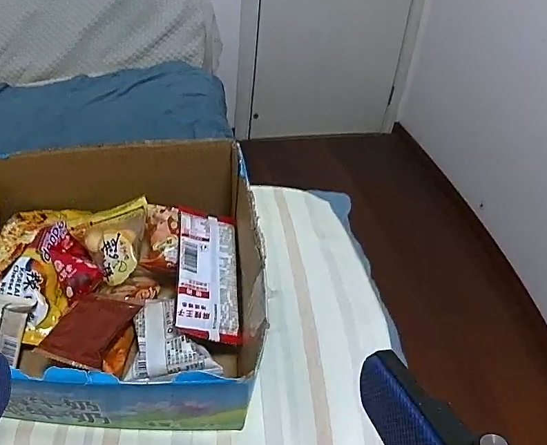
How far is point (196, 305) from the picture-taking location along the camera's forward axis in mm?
341

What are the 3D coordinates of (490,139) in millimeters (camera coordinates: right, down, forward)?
(953, -347, 1651)

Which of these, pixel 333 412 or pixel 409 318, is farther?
pixel 409 318

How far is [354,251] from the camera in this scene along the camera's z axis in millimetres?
482

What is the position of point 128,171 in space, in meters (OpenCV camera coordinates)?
(-0.147, -0.053, 0.414)

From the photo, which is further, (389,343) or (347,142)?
(347,142)

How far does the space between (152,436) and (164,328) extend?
0.093 m

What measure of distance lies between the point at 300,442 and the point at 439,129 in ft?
6.360

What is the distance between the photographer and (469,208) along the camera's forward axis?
6.069 ft

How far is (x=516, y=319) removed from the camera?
149.2 cm

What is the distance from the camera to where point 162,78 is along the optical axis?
140.0 centimetres

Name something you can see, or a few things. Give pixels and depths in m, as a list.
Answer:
- long red-and-white wrapper (206, 282): 0.360 m
- pale padded headboard (34, 27): 1.267 m
- flat dark red sachet (88, 330): 0.314 m

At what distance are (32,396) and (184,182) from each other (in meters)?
0.262

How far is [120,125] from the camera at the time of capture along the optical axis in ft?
3.900

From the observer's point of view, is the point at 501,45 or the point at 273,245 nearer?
the point at 273,245

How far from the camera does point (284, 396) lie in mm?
347

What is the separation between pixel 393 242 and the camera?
66.66 inches

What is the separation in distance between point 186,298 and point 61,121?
3.613 ft
